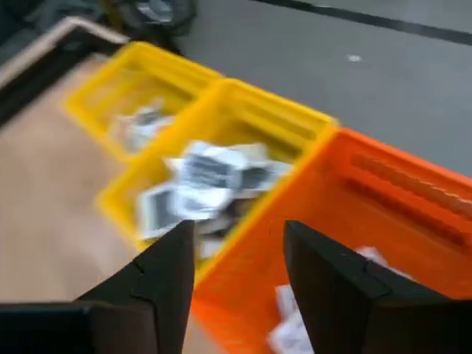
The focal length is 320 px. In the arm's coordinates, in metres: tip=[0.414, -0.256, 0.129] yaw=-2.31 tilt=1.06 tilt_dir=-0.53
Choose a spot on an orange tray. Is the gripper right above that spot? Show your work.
Orange tray: pixel (383, 201)
Spot straight below the gripper: (297, 323)
Offset right in the image ≈ 0.071 m
Offset up in the image ≈ 0.070 m
Image right, in the arm's axes = (cos(yaw), sin(yaw)) = (cos(-2.31), sin(-2.31)) = (-0.674, -0.739)
Image up, in the arm's axes = (-sin(yaw), cos(yaw)) = (0.739, -0.674)
Move = offset right * image right + offset up * image up = 0.071 * (-0.674, -0.739) + 0.070 * (0.739, -0.674) = (0.004, -0.100) m
Target = tip + move = (0.414, -0.256) + (0.004, -0.100) = (0.418, -0.356) m
Distance to move = sqrt(0.004^2 + (-0.100)^2) = 0.100 m
Lined up (within 0.02 m)? 0.100 >= 0.02, so no
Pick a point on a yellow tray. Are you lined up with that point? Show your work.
Yellow tray: pixel (147, 74)
Spot straight below the gripper: (297, 323)
Offset right in the image ≈ -0.127 m
Offset up in the image ≈ 0.279 m
Image right, in the arm's axes = (cos(yaw), sin(yaw)) = (cos(-2.31), sin(-2.31)) = (-0.674, -0.739)
Image up, in the arm's axes = (-sin(yaw), cos(yaw)) = (0.739, -0.674)
Move = offset right * image right + offset up * image up = -0.127 * (-0.674, -0.739) + 0.279 * (0.739, -0.674) = (0.292, -0.094) m
Target = tip + move = (0.414, -0.256) + (0.292, -0.094) = (0.706, -0.350) m
Distance to move = sqrt(0.292^2 + (-0.094)^2) = 0.307 m
Lined up (within 0.02 m)? 0.307 >= 0.02, so no
